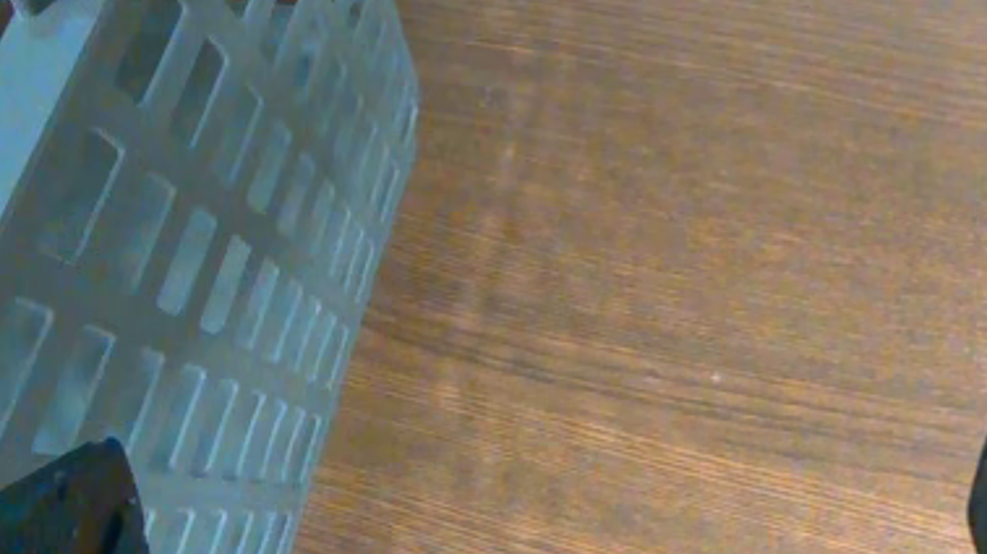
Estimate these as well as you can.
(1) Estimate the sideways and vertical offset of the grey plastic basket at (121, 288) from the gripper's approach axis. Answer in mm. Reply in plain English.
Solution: The in-plane displacement from the gripper axis to the grey plastic basket at (121, 288) amounts to 97 mm to the left and 31 mm down.
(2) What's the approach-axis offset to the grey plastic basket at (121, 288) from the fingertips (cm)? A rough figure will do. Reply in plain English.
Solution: Projected onto the approach axis, the distance from the fingertips to the grey plastic basket at (121, 288) comes to 9 cm.
